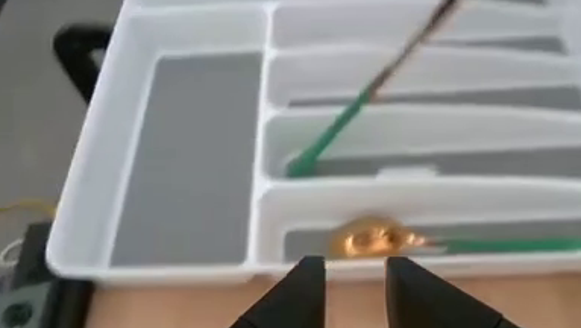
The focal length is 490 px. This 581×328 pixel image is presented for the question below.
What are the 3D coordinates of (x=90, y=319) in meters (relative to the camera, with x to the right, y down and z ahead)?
(-0.128, 0.100, 0.315)

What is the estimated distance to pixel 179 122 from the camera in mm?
403

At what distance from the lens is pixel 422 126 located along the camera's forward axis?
0.352 m

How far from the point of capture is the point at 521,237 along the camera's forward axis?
0.311 meters

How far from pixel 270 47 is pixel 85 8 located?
5.777ft

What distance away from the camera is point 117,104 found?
0.385 metres

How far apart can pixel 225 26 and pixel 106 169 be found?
164 millimetres

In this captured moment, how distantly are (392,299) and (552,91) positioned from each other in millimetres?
348

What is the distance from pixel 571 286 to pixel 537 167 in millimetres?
89

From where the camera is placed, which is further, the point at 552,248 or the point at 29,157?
the point at 29,157

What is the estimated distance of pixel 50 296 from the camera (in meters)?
0.307

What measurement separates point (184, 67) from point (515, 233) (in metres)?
0.300

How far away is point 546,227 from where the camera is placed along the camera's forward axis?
315 mm

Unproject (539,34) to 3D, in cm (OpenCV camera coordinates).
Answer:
(21.2, -11.0, 41.4)

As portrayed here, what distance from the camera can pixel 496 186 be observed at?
0.313 meters

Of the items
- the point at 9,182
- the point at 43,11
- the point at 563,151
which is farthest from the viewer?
the point at 43,11

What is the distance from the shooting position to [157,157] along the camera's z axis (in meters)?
0.385

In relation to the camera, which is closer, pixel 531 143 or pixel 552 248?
pixel 552 248

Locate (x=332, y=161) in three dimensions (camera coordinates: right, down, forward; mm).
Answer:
(32, -1, 363)

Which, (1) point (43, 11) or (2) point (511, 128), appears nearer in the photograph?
(2) point (511, 128)

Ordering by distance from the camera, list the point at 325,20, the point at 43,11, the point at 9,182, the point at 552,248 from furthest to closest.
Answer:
the point at 43,11 > the point at 9,182 > the point at 325,20 > the point at 552,248

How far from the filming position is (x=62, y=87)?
1.677 m

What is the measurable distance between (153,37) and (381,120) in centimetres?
22.2
